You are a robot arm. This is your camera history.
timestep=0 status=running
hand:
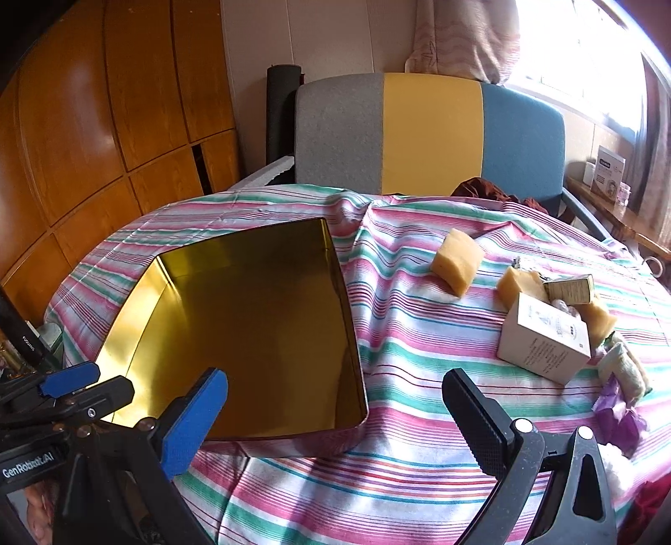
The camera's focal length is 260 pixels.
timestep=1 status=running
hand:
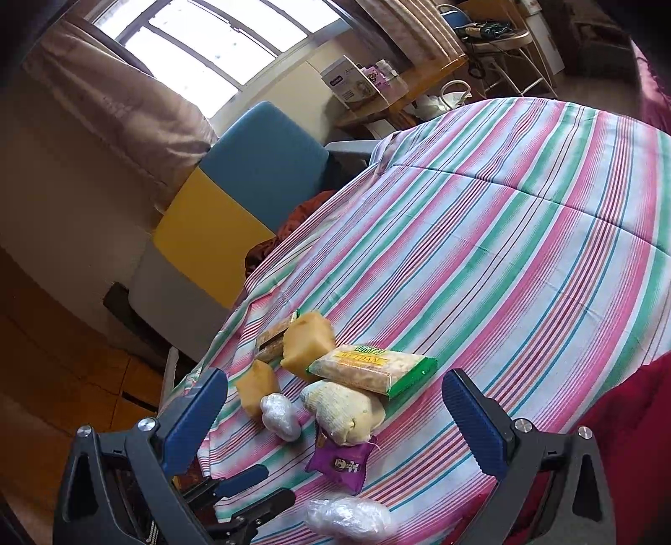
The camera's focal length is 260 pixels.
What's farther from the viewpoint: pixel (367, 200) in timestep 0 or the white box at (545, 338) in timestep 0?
Pixel (367, 200) in timestep 0.
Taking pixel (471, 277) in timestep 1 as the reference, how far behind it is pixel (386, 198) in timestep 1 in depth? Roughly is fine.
18 centimetres.
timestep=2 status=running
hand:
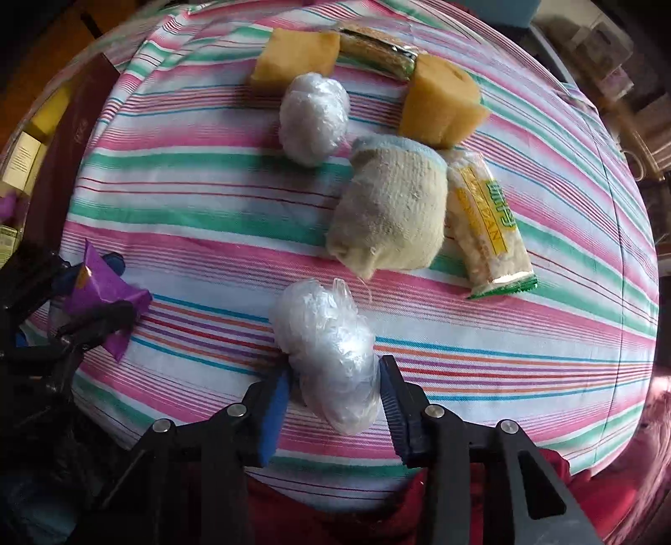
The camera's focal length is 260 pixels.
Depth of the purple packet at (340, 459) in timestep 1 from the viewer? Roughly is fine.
19 centimetres.
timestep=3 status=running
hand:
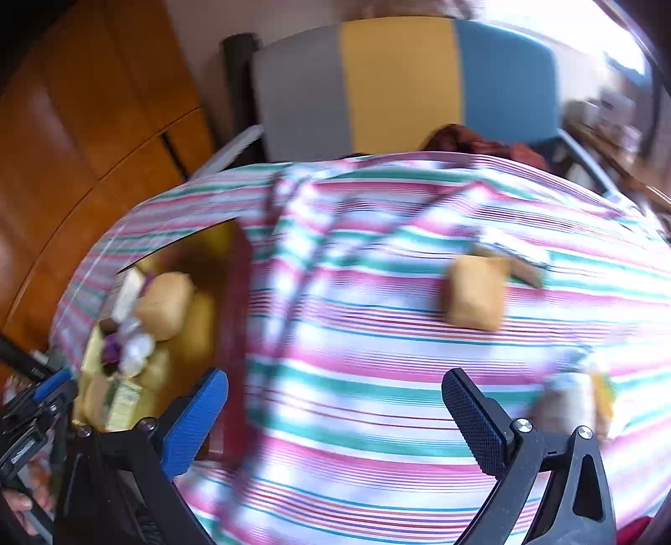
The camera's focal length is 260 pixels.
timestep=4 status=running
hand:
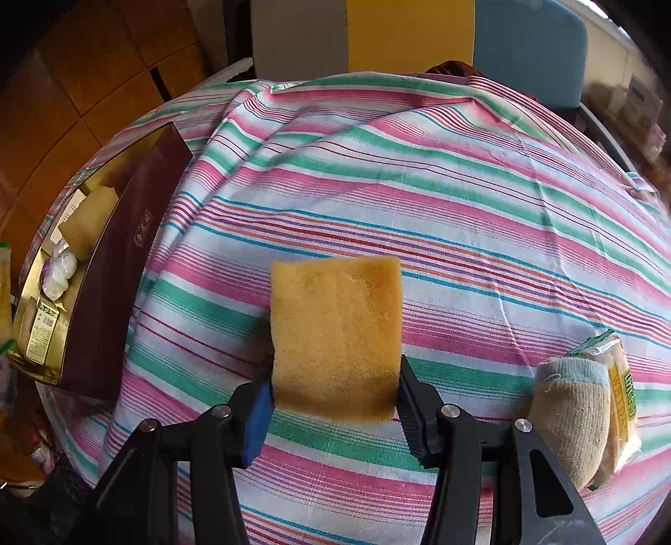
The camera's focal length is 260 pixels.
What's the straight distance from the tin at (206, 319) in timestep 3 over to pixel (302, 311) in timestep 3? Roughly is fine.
13 centimetres.
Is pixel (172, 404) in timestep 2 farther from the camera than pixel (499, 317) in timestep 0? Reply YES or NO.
NO.
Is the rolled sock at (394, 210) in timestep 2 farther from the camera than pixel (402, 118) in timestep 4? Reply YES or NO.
NO.
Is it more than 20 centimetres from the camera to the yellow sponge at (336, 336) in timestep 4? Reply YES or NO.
NO.
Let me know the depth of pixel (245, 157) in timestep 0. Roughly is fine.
130 centimetres.
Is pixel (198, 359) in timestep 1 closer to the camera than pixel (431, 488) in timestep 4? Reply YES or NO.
NO.
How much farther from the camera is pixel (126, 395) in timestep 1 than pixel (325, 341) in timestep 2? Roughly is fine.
92 centimetres.
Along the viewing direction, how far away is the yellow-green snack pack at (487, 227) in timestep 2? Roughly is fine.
13 centimetres.
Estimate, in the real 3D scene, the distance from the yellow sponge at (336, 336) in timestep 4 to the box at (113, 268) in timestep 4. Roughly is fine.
17 centimetres.
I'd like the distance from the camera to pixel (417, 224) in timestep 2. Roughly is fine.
11 centimetres.
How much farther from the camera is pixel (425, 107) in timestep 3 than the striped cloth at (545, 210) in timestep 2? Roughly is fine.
47 centimetres.
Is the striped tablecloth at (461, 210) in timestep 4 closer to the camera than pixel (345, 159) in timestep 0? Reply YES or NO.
YES.
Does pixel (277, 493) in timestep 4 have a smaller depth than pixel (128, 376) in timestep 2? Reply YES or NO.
YES.
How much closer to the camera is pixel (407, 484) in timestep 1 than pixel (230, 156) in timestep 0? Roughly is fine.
105 centimetres.
